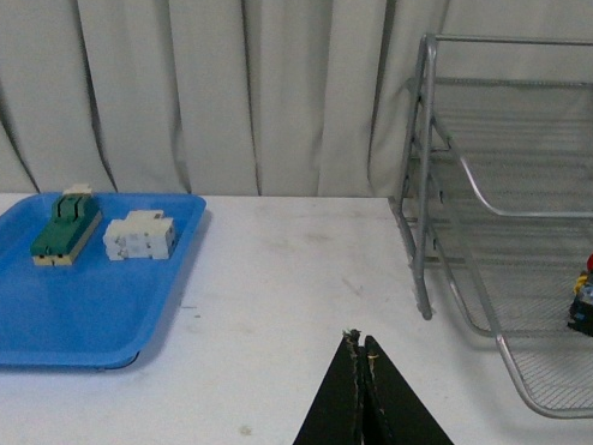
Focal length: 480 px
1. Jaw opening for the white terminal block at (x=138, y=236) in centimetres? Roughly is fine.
9
